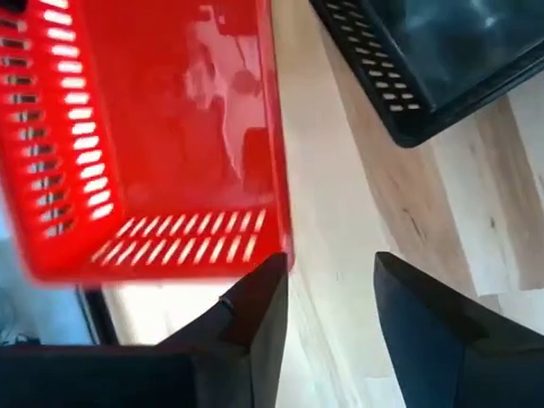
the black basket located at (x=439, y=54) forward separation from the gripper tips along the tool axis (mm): 126
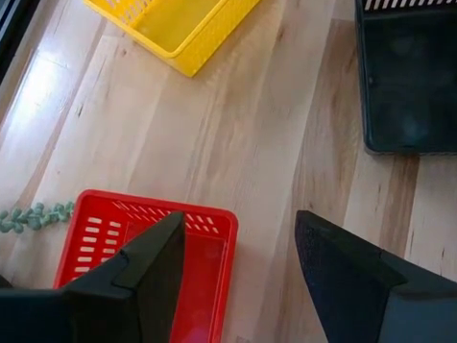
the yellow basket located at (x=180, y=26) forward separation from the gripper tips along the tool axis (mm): 244
